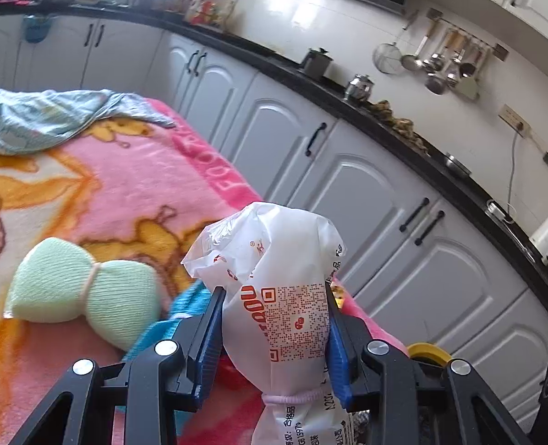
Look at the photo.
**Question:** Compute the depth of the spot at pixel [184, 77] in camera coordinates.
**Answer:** 124 centimeters.

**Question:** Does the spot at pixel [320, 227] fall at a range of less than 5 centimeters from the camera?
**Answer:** No.

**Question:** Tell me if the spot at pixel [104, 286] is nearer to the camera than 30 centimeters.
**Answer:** Yes.

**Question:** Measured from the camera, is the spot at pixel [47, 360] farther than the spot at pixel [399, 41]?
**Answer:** No.

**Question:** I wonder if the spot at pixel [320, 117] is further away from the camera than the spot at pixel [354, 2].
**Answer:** No.

